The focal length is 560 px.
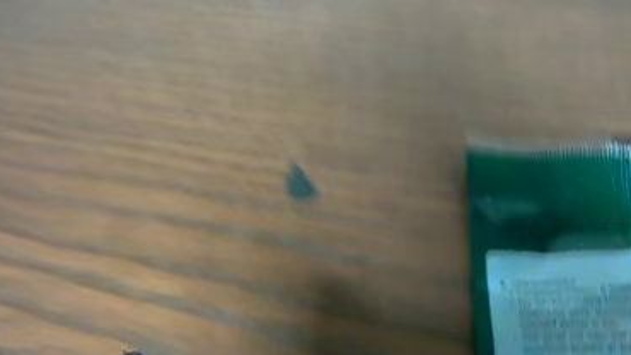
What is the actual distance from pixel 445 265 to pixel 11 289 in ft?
0.464

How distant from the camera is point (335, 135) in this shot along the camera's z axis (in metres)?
0.212

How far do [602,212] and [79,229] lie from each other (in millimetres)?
180

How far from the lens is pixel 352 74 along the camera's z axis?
227 millimetres

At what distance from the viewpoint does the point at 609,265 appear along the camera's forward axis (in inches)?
6.60

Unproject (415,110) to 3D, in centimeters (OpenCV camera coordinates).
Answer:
(4.0, -2.6, 21.6)

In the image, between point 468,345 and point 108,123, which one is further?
point 108,123

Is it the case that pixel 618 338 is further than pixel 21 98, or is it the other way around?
pixel 21 98

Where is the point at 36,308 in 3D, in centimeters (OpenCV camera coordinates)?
(-8.7, 4.2, 18.6)

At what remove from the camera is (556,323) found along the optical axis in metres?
0.159

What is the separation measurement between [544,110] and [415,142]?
55 millimetres

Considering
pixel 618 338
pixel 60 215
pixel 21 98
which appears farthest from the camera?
pixel 21 98

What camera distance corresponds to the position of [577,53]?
0.742ft

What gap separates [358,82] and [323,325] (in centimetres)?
9.9

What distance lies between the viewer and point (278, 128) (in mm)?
216

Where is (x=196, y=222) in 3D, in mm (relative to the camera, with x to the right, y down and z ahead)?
(-40, 16, 198)

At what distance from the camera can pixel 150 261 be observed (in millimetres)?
191

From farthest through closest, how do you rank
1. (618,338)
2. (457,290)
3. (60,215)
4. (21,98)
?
(21,98) > (60,215) > (457,290) > (618,338)

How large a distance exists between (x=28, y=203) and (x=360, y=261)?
118mm

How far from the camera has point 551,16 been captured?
238 millimetres

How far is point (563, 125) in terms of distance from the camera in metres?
0.208

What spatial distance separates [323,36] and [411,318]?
0.413ft

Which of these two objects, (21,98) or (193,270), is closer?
(193,270)
